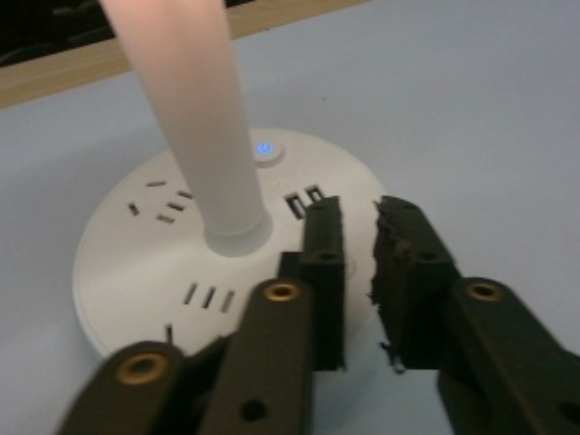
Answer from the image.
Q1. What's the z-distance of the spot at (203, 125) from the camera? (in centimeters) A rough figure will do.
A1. about 10 centimeters

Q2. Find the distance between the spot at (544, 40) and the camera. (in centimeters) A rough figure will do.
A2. about 26 centimeters

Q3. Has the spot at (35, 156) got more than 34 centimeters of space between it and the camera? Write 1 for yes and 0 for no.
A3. 0

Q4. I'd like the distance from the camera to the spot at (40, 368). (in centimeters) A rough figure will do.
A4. about 15 centimeters

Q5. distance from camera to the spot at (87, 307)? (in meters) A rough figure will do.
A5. about 0.13 meters

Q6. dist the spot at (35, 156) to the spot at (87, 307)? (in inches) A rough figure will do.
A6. about 5 inches

